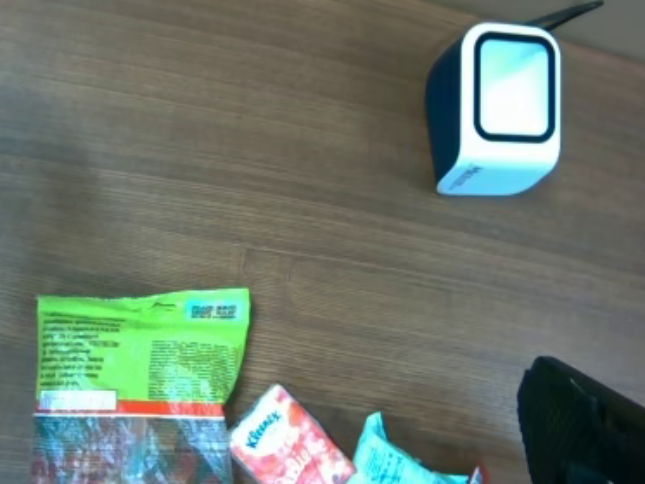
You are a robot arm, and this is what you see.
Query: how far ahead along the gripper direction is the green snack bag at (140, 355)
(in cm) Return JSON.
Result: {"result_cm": 20.9}
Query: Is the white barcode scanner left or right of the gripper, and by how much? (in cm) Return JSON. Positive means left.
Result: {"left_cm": -19.2}
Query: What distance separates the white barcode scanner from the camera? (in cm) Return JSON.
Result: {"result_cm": 42.9}
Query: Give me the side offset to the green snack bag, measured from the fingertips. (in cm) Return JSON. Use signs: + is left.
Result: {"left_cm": 6.6}
